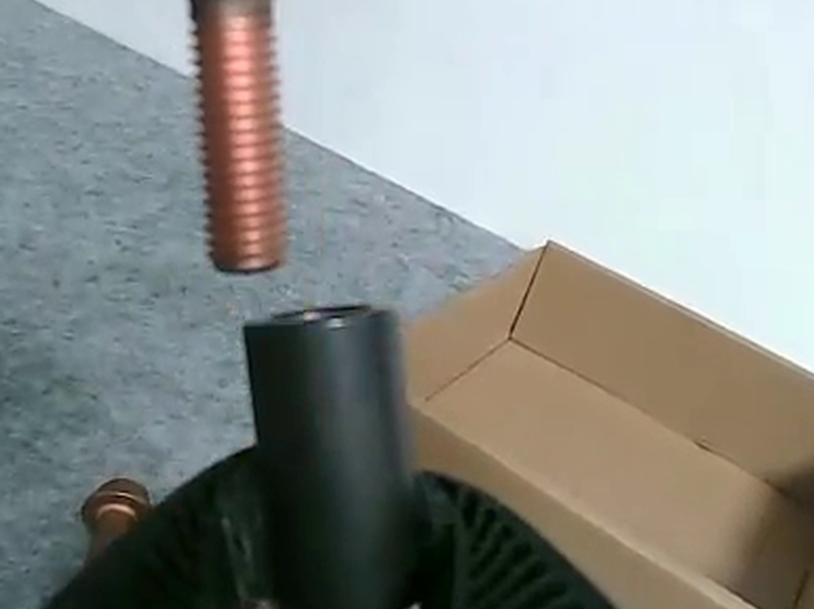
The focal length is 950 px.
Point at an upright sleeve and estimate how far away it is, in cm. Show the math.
Location: (325, 449)
Edges: (263, 477), (408, 462)
Size in pixels = sqrt((408 - 263)**2 + (477 - 462)**2) = 146 px
True size ~ 1.8 cm
Distance = focal length * true size / size in pixels = 950 * 1.8 / 146 = 11.7 cm
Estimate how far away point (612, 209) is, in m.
0.487
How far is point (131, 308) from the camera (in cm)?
37.7
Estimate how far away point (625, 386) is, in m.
0.394
